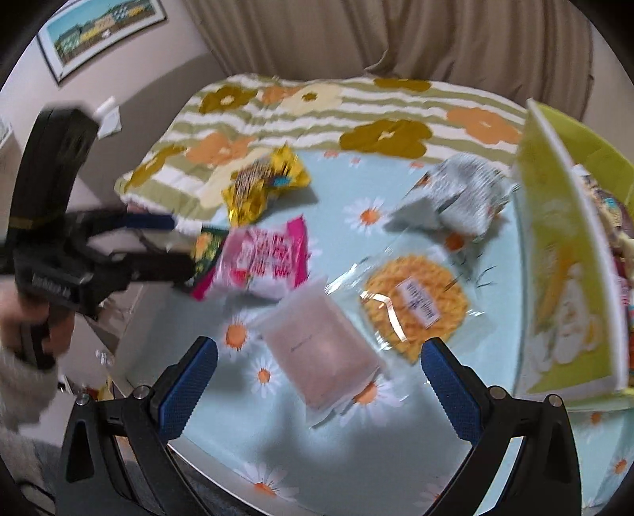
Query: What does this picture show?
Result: A gripper with blue-padded jaws is held above a light blue, daisy-patterned surface with several wrapped snacks on it, while another hand-held device is visible on the left.
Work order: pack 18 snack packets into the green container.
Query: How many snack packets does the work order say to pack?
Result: The work order says to pack 18 snack packets.
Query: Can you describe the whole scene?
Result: Several snack packets, including pink, yellow, silver and clear ones, lie on a light blue surface printed with daisies, beside a green open container on the right. A person's hand holds a black device on the left, and the black jaws of a gripper reach in from the bottom. Behind them are a flower-patterned cloth, a brown curtain and a framed picture on the wall.
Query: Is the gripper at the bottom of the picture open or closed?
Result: The gripper is open.
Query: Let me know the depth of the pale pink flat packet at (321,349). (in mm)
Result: ~170 mm
